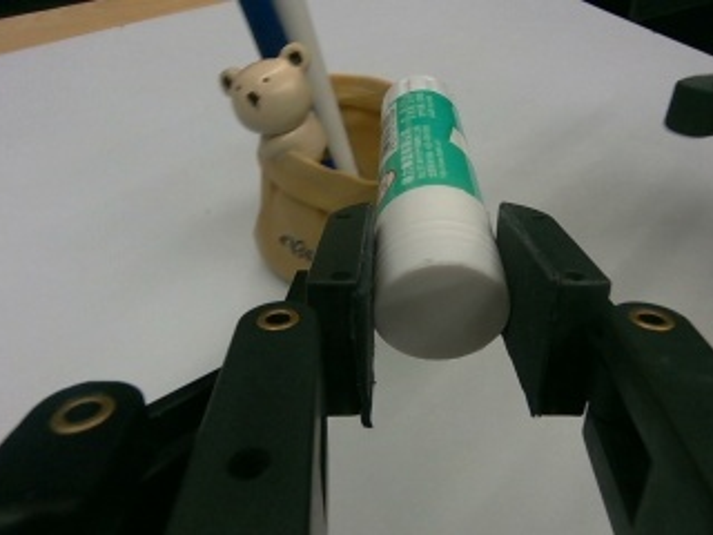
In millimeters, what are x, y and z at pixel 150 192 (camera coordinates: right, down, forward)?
(-110, -40, 271)

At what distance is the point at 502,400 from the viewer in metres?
0.20

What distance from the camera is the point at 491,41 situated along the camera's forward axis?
15.96 inches

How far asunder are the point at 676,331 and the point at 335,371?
0.05 m

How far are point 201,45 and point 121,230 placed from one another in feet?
0.62

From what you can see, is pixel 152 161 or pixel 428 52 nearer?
pixel 152 161

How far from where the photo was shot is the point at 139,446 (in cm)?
5.9

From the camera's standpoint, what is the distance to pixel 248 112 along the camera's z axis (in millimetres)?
165

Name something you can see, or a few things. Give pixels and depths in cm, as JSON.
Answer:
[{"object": "tan pen holder", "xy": [284, 224], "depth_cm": 20.1}]

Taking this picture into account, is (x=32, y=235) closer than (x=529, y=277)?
No

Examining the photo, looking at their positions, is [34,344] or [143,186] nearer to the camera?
[34,344]

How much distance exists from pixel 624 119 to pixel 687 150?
48 mm

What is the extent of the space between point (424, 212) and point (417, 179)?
0.01 metres

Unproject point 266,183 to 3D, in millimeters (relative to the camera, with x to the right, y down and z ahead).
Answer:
(-36, -34, 199)

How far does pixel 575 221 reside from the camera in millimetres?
269

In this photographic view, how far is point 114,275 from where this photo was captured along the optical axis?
235 mm

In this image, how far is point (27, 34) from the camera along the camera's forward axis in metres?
0.40

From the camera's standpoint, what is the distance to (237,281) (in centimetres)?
23.4
